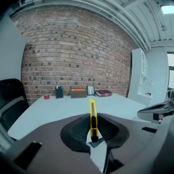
Which of the surface at (x=61, y=117) and the surface at (x=60, y=79) is the camera farther from? -> The surface at (x=60, y=79).
Let me check the distance from the surface at (x=130, y=91) to the surface at (x=60, y=79). I need it in inches. Spell it out. -> Sixty inches.
Estimate, in the real 3D scene, the distance from the surface at (x=61, y=117) to the surface at (x=97, y=51). I need it in inches. Spell it out. -> Thirty-seven inches.
